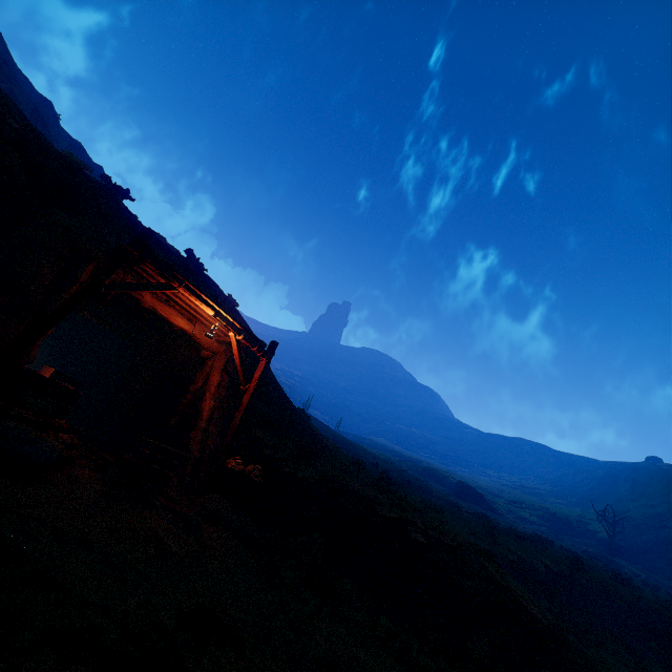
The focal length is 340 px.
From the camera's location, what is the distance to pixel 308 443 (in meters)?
14.7

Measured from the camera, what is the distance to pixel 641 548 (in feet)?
145

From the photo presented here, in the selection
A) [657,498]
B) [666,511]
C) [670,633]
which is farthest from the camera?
[657,498]

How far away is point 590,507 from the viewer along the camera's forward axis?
64.0 meters

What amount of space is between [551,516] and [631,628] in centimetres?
4793

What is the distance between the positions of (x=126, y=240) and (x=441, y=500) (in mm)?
34534

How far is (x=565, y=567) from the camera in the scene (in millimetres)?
17453

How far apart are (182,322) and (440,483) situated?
5566 centimetres

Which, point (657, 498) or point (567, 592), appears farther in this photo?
point (657, 498)

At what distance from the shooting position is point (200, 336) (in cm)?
1099

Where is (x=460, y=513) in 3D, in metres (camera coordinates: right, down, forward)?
(9.27, 13.26, 25.03)

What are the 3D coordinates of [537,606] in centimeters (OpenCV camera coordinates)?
(586, 788, 979)

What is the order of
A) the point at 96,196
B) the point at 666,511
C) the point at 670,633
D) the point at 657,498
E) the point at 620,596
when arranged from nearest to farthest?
the point at 96,196 < the point at 670,633 < the point at 620,596 < the point at 666,511 < the point at 657,498

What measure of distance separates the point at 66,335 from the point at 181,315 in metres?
14.0

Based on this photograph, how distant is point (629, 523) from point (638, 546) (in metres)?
10.1

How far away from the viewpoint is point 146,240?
7.67m

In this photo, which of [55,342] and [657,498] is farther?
[657,498]

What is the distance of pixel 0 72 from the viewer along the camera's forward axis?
2595 centimetres

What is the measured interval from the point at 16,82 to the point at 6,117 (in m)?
28.0

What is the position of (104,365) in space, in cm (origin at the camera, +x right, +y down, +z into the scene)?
(-1177, 152, 1708)

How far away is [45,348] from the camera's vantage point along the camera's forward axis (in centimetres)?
2053

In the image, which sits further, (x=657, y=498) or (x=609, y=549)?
(x=657, y=498)

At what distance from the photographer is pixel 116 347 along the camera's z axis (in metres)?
18.3
